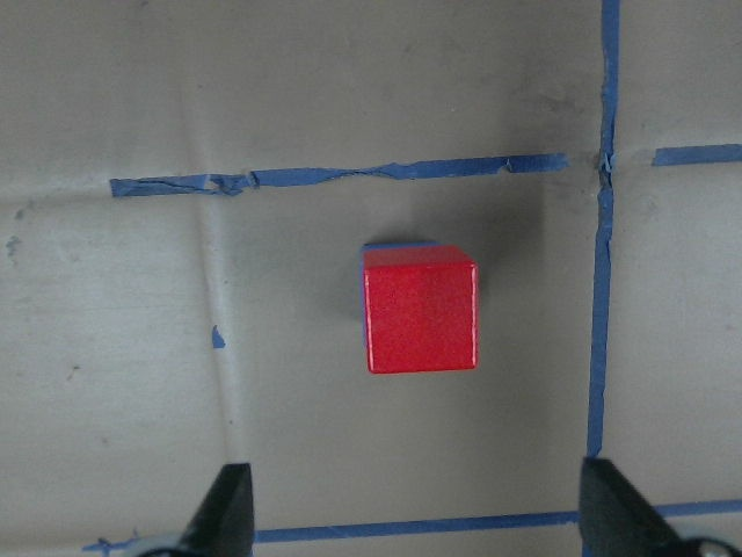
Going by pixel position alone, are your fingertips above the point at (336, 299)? No.
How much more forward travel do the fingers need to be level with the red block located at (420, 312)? 0.098 m.
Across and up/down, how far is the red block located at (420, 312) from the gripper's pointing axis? Right 0.010 m, up 0.031 m.
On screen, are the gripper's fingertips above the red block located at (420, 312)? No.
